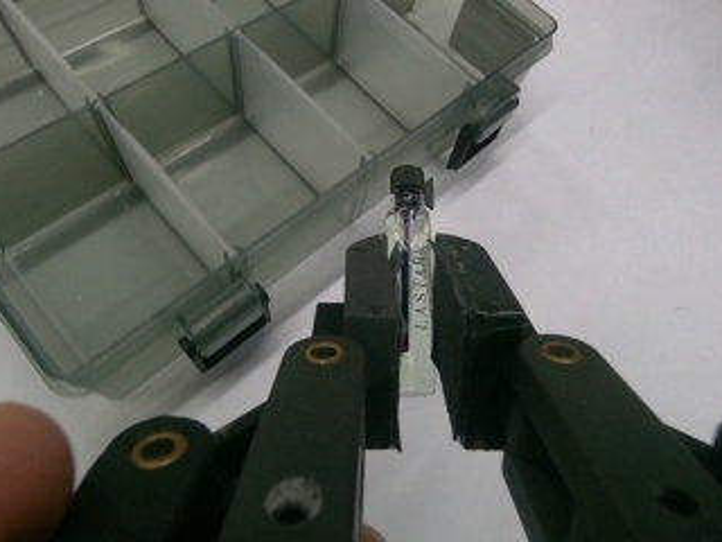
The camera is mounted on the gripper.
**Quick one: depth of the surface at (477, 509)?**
0.152 metres

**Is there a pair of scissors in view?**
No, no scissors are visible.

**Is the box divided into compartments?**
Yes, dividers split it into several compartments.

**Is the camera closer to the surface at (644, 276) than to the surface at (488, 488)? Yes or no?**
No

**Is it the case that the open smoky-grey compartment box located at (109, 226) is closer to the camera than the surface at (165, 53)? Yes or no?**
Yes

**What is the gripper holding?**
A small clear vial with a black cap.

